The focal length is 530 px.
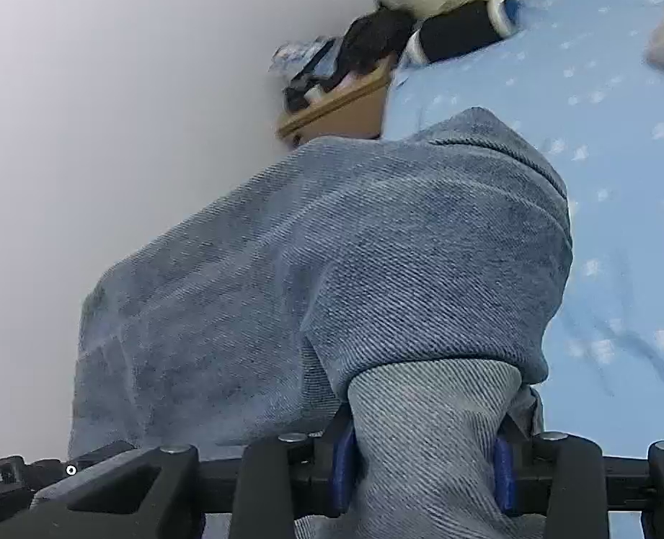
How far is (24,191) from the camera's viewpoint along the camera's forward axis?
96.4 centimetres

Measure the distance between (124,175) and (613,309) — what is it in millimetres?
1050

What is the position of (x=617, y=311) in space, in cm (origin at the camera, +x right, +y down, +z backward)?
(33.0, 4.9, -56.0)

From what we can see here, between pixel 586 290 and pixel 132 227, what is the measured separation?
962 millimetres

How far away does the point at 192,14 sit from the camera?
1.414 m

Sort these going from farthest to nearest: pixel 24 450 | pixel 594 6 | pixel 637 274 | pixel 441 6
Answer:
pixel 441 6
pixel 594 6
pixel 24 450
pixel 637 274

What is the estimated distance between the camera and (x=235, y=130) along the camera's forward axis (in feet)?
4.900

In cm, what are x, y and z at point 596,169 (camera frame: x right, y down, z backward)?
(39.1, -15.3, -72.4)

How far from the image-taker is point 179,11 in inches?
54.17

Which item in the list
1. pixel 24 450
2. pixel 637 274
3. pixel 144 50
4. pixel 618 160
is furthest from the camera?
pixel 144 50

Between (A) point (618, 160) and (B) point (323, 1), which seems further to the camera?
(B) point (323, 1)

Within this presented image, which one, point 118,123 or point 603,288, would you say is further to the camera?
point 118,123

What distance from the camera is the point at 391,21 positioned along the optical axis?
1466 mm

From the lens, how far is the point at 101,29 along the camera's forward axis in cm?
115.9

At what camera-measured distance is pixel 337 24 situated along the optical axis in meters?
1.730

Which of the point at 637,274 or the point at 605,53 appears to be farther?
the point at 605,53

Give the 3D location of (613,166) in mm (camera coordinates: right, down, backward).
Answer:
(411, -157, -705)

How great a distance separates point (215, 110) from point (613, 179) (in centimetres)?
109.4

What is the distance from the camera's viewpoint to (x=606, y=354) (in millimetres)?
537

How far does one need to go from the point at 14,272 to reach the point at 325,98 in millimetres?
986

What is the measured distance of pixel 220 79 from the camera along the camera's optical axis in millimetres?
1480

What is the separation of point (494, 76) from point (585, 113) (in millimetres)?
325

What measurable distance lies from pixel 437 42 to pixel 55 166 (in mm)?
994
